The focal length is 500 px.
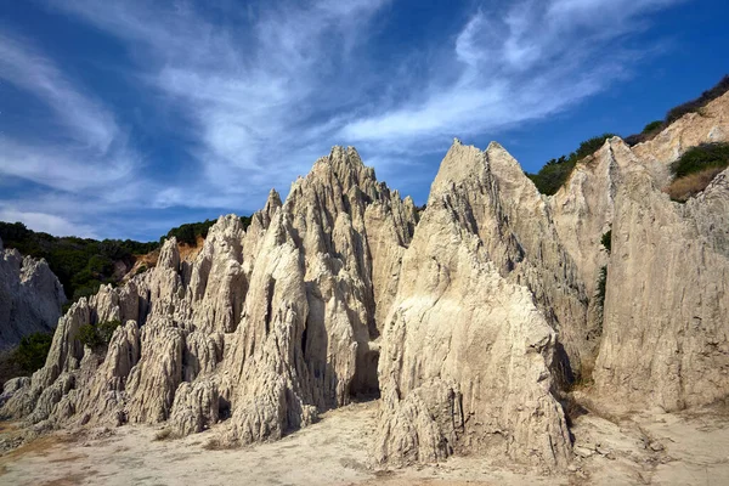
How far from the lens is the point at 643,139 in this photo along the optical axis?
38969 mm

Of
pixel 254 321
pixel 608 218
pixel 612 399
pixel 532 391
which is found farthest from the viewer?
pixel 608 218

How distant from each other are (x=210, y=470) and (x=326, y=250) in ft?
44.2

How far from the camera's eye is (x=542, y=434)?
13.0 meters

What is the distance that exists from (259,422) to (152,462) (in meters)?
3.20

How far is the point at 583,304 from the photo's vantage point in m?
21.2

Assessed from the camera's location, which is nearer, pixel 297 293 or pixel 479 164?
pixel 297 293

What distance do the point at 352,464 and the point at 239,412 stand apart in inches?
177

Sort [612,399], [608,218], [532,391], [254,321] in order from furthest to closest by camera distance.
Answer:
1. [608,218]
2. [254,321]
3. [612,399]
4. [532,391]

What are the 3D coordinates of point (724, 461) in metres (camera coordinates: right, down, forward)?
(8.64, 5.23, 12.09)

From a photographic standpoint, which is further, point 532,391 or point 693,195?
point 693,195

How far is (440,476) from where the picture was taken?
12.6 metres

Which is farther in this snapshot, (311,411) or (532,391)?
(311,411)

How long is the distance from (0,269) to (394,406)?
33672 mm

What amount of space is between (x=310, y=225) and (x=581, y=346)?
13597 millimetres

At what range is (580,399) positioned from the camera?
679 inches

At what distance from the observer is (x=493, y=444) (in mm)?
13914

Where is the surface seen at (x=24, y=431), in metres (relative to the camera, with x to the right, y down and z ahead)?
(-12.35, 6.87, 18.33)

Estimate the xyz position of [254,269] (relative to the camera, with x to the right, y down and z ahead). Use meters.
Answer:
(-4.99, 1.19, 22.86)

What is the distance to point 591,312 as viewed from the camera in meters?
21.1

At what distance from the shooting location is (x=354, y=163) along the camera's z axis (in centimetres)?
3100

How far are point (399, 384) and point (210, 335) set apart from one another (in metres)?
8.81

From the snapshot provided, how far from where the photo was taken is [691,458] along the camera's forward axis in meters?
12.5
